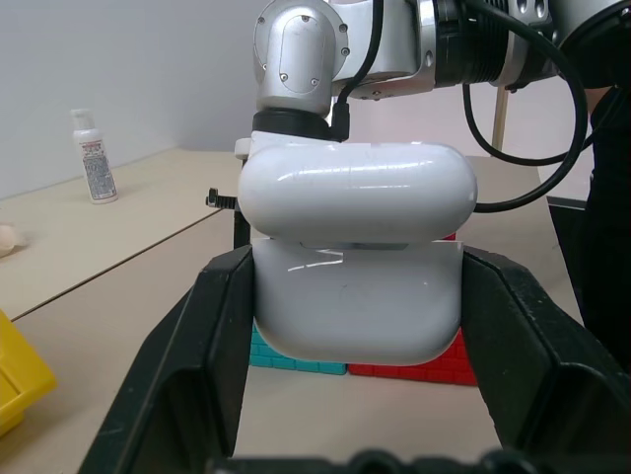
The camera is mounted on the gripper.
(1) How far are the spot at pixel (62,443) and the case located at (355,307) from each other? No need to be exact. Answer in a sentence.
Solution: Between the spot at pixel (62,443) and the case located at (355,307), the distance is 179 millimeters.
(2) Quick check: how far is the spot at pixel (340,344) from the spot at pixel (395,210)? No need to be exact. Answer in a sentence.
Solution: The spot at pixel (395,210) lies at a distance from the spot at pixel (340,344) of about 34 millimeters.
(3) the depth at the case located at (355,307)? No need to be exact. Answer in a sentence.
Solution: The case located at (355,307) lies at roughly 89 millimeters from the camera.
(4) Say whether the spot at pixel (420,256) is located less than 200 millimeters from the camera that shot this.
Solution: yes
(5) Compared with the spot at pixel (62,443), is the spot at pixel (395,210) farther from the camera?
Solution: no
